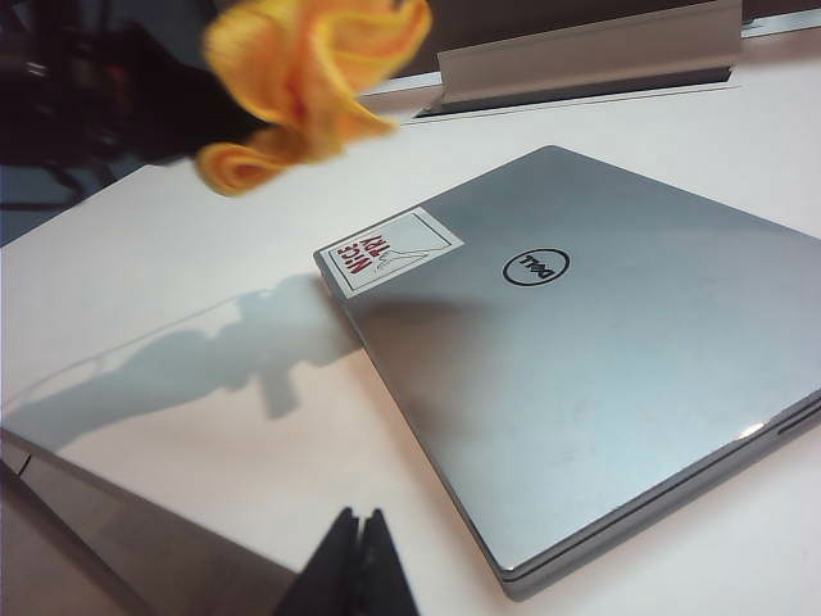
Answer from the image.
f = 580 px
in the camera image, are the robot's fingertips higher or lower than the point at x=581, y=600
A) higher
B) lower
A
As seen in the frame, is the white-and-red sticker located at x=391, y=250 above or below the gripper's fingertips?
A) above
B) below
A
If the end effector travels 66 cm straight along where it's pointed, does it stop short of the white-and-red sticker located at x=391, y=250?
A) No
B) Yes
A
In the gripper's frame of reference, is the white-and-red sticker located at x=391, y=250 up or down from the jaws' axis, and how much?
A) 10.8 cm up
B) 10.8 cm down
B
